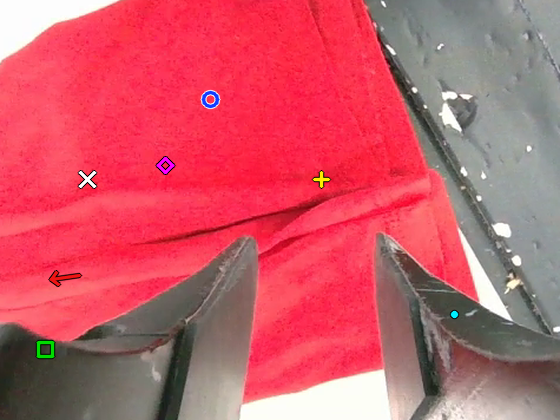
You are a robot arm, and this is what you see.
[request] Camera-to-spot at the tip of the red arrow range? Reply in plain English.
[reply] 27.5 centimetres.
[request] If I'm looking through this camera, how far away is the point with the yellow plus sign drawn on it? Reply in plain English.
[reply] 23.5 centimetres.
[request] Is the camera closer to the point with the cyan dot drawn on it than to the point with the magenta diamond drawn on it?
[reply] yep
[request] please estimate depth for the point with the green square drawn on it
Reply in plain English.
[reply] Somewhere near 4.3 centimetres.
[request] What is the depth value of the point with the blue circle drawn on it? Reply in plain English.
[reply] That's 23.4 centimetres.
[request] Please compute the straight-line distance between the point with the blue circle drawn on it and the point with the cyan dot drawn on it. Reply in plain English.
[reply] They're about 18.2 centimetres apart.
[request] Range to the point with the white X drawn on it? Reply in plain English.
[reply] Approximately 25.5 centimetres.
